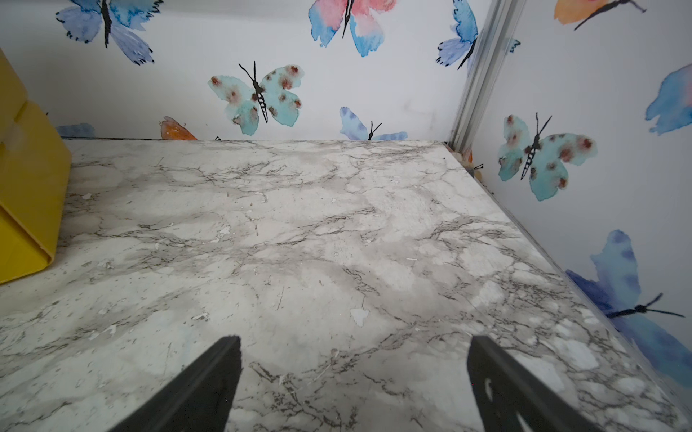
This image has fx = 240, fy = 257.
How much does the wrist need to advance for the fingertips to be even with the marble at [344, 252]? Roughly 14.3 cm.
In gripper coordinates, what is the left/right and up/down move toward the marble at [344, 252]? 0.5 cm to the left, 5.5 cm down.
